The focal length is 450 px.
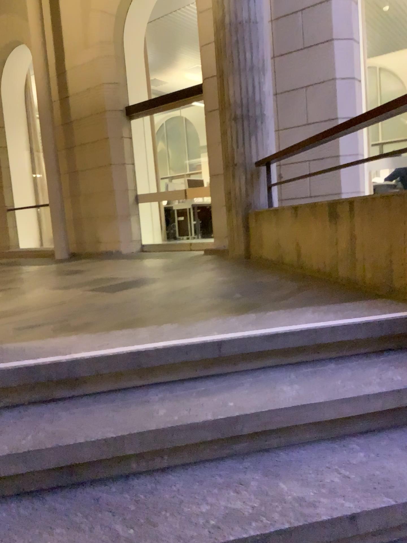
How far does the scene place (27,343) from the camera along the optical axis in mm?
1784

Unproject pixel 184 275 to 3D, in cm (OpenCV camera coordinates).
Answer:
(-14, 8, 354)

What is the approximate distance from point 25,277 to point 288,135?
3.11m

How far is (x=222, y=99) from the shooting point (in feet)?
14.8

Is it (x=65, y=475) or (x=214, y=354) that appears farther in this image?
(x=214, y=354)

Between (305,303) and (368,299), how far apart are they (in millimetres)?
340

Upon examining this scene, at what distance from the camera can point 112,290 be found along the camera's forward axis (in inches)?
121

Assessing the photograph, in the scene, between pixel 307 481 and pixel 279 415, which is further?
pixel 279 415

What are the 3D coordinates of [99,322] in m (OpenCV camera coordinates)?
(-0.48, 0.27, 2.11)

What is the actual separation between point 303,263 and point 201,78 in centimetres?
246

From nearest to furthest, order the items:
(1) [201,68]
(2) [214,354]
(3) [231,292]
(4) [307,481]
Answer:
(4) [307,481], (2) [214,354], (3) [231,292], (1) [201,68]

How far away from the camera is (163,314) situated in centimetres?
220

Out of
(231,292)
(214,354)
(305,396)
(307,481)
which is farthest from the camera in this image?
(231,292)

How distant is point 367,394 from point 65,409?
101 centimetres

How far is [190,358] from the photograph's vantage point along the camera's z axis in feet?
5.63

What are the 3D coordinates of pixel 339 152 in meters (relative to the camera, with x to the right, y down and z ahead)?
(1.44, -1.19, 4.77)

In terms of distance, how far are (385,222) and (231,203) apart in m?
2.46

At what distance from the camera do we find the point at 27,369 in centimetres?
160

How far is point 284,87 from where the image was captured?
491 centimetres

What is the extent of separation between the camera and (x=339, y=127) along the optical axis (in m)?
2.60

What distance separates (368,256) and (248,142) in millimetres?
2282

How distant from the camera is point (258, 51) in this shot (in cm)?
431

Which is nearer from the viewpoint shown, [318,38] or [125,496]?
[125,496]
